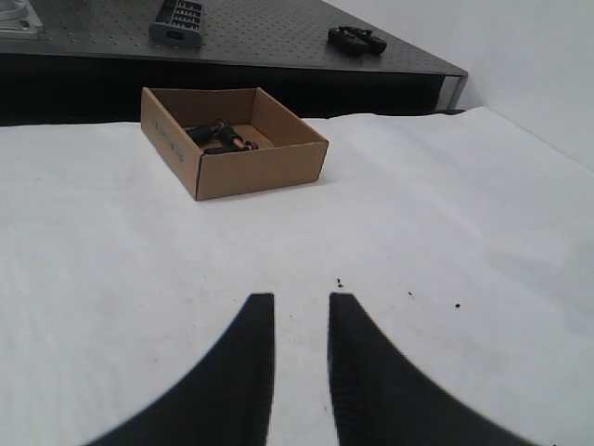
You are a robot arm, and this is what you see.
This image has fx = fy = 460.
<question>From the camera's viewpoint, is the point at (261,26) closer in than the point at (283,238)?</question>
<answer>No.</answer>
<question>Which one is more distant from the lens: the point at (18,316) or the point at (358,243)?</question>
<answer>The point at (358,243).</answer>
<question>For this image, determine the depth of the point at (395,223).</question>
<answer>~0.469 m.</answer>
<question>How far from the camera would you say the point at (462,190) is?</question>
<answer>~0.568 m.</answer>
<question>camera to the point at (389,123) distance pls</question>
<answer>~0.715 m.</answer>
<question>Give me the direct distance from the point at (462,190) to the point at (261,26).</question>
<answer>~0.476 m.</answer>
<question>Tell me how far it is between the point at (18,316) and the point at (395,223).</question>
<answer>~0.333 m.</answer>
